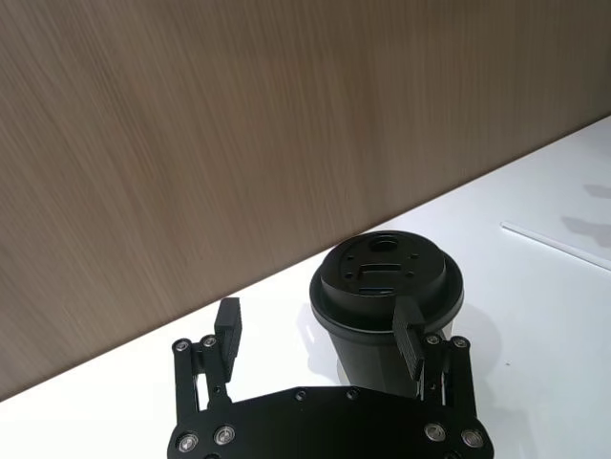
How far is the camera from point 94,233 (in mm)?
320

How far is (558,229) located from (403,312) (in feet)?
1.011

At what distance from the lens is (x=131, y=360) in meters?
0.349

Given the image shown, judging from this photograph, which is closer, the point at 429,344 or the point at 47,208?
the point at 429,344

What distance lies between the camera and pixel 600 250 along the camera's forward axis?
13.44 inches

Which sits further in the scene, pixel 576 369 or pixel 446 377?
pixel 576 369

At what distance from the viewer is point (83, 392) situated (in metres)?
0.323

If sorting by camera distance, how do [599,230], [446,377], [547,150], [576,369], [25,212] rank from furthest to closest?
[547,150]
[599,230]
[25,212]
[576,369]
[446,377]

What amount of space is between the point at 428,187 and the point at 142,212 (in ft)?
1.106

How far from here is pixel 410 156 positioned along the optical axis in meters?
0.444

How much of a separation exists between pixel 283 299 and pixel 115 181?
185 millimetres

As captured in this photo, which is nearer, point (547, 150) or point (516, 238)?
point (516, 238)

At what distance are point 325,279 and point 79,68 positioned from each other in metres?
0.237

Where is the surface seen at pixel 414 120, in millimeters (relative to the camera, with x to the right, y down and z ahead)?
(125, -126, 426)

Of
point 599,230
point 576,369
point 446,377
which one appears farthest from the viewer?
point 599,230

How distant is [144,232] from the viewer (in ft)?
1.114

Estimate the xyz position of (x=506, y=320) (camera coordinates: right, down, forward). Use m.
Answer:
(0.157, 0.070, 0.290)

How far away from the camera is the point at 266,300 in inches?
14.82

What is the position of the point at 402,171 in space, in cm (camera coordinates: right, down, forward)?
(11.7, -7.1, 44.9)

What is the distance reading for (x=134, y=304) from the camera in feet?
1.186

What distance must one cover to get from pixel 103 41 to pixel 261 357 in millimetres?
271

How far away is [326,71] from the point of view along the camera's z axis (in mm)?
357

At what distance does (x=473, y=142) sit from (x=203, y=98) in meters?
0.344
